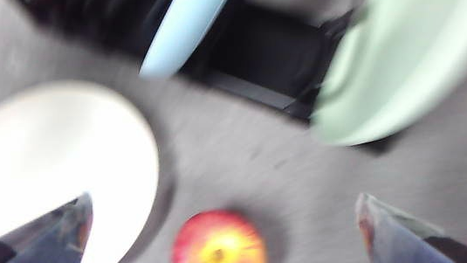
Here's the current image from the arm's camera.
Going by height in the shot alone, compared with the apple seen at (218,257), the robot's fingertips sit higher.
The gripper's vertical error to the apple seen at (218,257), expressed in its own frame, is 5 in down.
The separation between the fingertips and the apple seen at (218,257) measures 6 in.
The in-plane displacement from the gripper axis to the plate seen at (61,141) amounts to 6 in left and 3 in down.
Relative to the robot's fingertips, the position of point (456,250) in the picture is lower.
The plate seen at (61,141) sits 12 in from the gripper's fingertips.
